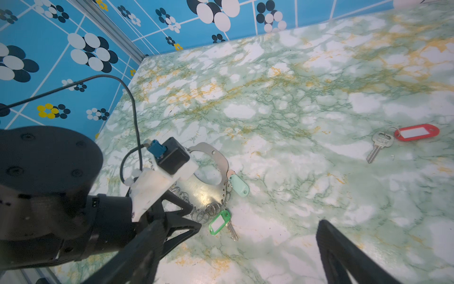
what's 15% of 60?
15% of 60 is 9.
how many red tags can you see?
There is one red tag.
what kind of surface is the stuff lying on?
A marble-patterned tabletop
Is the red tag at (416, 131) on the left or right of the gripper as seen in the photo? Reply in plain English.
Aligning the TCP with the red tag at (416, 131) requires a shift to the right.
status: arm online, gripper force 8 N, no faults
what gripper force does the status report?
The status reports a gripper force of 8 N.
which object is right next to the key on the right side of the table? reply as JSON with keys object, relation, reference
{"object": "red tag", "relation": "next to", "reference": "key"}
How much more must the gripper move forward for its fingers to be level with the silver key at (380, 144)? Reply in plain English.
Along where the gripper points, the separation between its tips and the silver key at (380, 144) is 6 inches.
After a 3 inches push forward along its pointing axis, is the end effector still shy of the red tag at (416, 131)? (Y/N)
Y
